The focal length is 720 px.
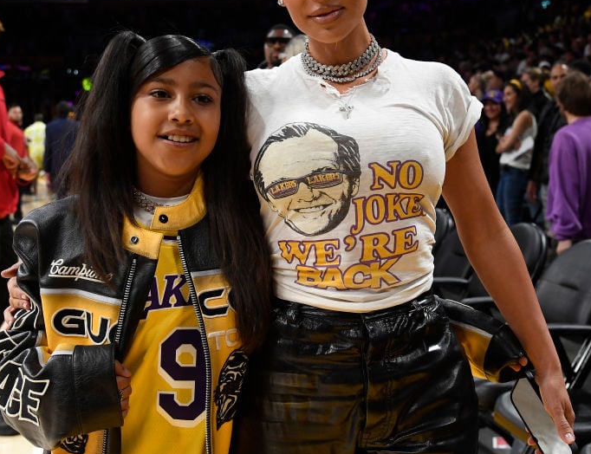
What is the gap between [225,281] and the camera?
124cm

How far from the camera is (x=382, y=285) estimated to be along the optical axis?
1.20 m

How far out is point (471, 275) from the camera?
143 inches

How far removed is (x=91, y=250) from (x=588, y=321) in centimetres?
207

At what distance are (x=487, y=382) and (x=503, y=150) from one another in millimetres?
3182

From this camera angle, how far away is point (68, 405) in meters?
1.12

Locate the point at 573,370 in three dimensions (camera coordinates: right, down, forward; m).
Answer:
(0.98, 0.51, 2.61)

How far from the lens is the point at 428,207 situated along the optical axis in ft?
4.16

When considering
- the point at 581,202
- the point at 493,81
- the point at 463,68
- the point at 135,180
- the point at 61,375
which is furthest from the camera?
the point at 463,68

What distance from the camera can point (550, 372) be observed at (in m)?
1.40

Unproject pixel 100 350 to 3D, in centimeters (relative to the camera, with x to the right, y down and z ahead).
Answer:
(-30, 19, 113)

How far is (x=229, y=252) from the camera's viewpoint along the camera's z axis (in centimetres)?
124

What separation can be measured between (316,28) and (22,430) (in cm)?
83

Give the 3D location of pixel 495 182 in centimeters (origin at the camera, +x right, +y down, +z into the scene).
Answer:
(158, -36, 575)

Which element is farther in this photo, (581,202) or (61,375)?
(581,202)

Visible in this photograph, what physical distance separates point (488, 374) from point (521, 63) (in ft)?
36.5

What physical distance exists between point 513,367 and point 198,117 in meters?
0.75

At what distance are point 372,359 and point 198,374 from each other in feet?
1.00

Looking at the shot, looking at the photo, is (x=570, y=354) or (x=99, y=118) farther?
(x=570, y=354)

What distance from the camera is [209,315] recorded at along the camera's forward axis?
1.26 metres

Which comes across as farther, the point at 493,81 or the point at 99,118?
the point at 493,81

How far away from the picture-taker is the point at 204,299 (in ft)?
4.12

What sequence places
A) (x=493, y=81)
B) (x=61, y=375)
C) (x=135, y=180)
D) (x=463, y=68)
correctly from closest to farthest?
(x=61, y=375) → (x=135, y=180) → (x=493, y=81) → (x=463, y=68)
